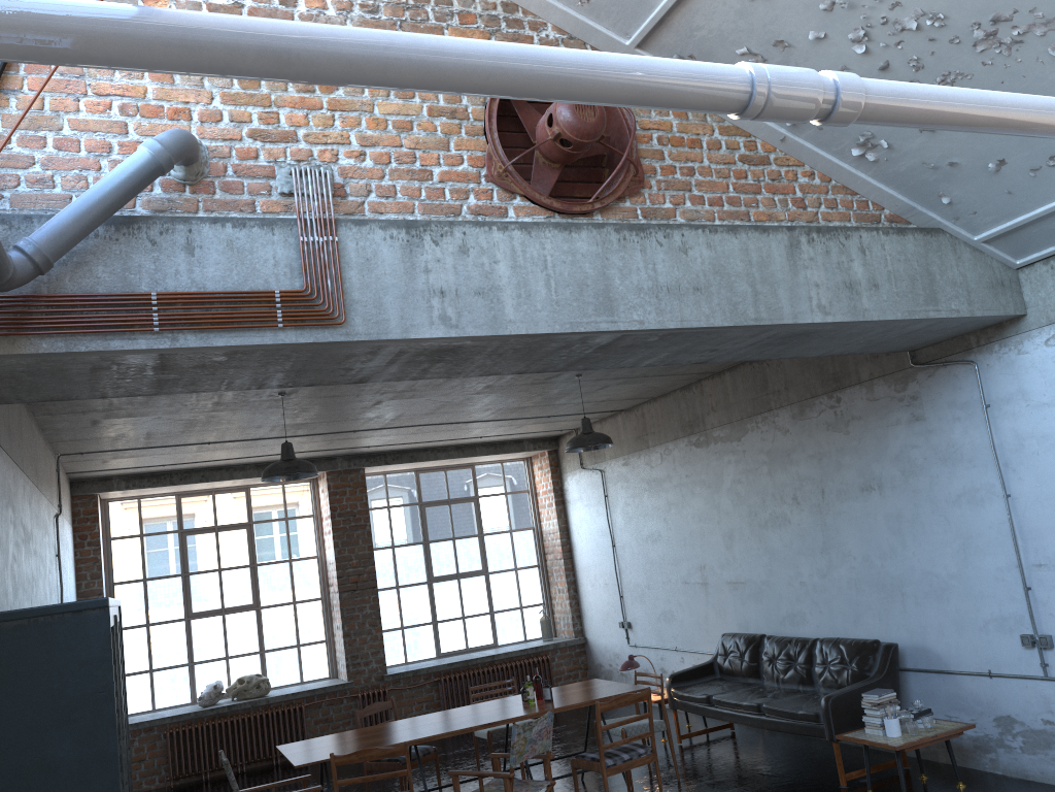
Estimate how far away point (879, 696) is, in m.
7.25
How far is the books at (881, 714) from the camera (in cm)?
724.5
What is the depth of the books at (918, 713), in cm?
728.8
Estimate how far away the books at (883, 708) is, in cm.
725.0
